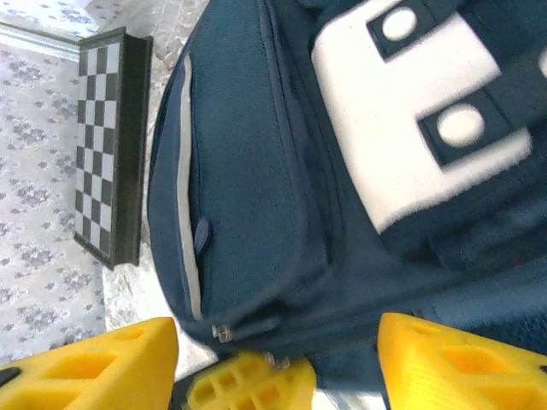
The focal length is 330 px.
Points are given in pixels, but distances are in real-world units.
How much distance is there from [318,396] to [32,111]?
26.70 inches

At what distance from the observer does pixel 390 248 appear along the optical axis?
0.139 m

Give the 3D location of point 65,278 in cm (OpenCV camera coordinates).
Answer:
(-40.4, 14.0, 63.8)

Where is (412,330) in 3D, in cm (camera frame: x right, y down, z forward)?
(3.3, 3.0, 7.9)

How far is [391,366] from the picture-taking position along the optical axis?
8.5cm

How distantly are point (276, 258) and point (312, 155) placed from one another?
53 millimetres

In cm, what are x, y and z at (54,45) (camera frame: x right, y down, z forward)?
(-41.9, -30.4, 62.8)

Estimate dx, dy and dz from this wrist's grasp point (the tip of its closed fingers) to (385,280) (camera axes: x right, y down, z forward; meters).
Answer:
(0.045, -0.004, 0.047)

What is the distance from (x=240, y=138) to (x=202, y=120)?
0.055m

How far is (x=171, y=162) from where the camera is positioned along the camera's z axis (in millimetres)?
251

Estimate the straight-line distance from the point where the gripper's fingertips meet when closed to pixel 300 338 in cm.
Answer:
7.5

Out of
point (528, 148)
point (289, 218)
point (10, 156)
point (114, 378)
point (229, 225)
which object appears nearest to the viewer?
point (114, 378)

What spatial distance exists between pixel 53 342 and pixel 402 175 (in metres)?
0.725

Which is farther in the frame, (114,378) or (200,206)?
(200,206)

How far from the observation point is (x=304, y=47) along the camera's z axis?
178mm

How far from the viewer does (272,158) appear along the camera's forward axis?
0.569 ft

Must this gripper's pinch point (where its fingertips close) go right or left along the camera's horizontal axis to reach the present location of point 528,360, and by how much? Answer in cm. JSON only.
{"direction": "right", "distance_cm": 4.9}

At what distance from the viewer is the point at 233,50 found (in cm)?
21.4

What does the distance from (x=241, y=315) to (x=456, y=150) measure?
0.402ft

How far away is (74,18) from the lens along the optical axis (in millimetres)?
593

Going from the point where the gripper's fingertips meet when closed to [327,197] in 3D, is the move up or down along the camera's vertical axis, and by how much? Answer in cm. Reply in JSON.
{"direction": "up", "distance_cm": 3.9}

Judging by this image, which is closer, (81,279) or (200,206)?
(200,206)

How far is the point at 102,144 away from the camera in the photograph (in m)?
0.519

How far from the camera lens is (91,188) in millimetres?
557

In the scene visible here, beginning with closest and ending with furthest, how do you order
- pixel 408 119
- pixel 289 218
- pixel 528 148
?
pixel 528 148 → pixel 408 119 → pixel 289 218

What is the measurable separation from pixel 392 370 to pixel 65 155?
73.1 cm

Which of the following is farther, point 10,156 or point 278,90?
point 10,156
